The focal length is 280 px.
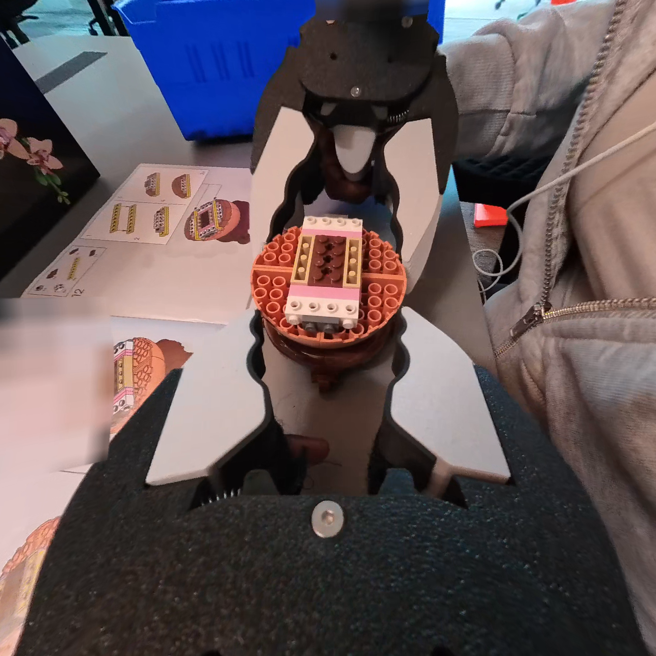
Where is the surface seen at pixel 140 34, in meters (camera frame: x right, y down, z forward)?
(-0.159, -0.250, 0.234)

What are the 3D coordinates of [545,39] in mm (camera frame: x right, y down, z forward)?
(152, -201, 192)

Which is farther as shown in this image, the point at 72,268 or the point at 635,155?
the point at 72,268

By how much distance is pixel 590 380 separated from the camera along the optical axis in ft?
0.393

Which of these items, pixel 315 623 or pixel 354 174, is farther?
pixel 354 174

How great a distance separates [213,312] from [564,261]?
225mm

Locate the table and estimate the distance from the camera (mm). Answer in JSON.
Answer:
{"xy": [149, 106], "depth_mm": 377}

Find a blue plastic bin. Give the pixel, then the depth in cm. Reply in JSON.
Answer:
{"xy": [213, 71], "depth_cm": 26.3}

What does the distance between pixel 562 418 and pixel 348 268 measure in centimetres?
13.1

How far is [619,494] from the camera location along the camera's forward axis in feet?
0.367

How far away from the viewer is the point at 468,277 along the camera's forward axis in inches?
8.39

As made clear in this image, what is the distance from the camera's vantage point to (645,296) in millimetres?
111

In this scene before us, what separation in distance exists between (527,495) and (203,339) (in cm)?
18.2

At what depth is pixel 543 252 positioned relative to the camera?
167 millimetres

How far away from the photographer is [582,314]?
130mm

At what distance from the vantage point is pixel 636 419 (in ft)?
0.333

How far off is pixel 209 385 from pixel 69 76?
66.2 centimetres

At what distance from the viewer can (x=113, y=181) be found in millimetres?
284

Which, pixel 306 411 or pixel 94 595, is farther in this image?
pixel 306 411

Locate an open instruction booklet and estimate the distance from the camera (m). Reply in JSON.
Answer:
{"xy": [156, 216], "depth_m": 0.255}
